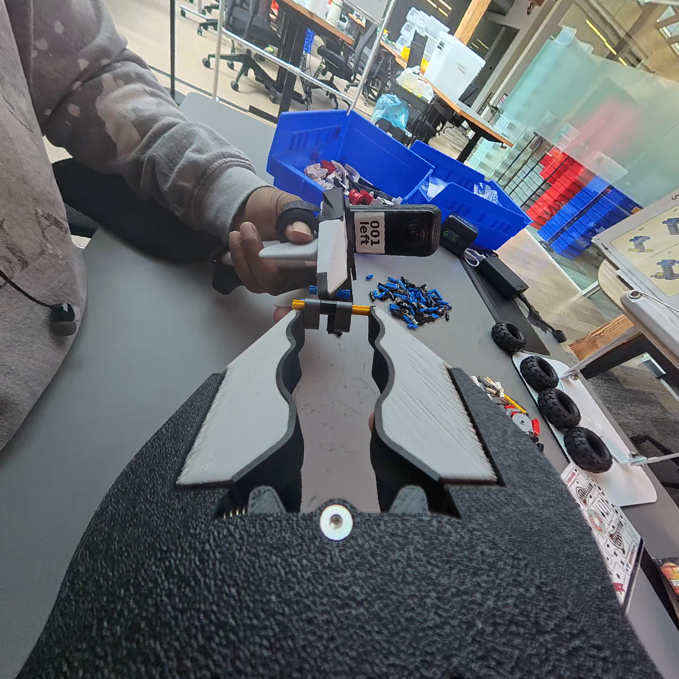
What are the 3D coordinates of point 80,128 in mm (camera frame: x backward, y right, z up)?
(-270, -245, 200)

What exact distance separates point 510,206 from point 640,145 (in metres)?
4.39

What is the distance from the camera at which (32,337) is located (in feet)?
0.58

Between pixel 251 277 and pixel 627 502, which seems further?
pixel 627 502

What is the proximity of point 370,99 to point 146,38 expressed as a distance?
337.5cm

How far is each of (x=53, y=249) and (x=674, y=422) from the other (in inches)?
146.36

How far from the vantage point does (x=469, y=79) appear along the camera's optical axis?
11.696 feet

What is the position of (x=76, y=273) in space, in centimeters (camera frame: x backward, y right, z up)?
(-23.1, -21.3, 5.4)

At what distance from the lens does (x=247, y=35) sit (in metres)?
2.37

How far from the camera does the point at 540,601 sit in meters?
0.04

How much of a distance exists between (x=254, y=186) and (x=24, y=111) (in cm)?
15.1

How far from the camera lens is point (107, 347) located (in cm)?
21.9

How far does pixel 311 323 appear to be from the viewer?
5.72 inches

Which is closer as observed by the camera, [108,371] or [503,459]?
[503,459]

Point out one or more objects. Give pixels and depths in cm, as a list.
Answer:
- counter [147,330]: 24.0 cm
- yellow axle [360,309]: 14.2 cm

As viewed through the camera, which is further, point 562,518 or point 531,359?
point 531,359

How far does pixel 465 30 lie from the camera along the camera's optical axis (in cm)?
415.3

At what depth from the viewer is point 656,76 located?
3249 mm
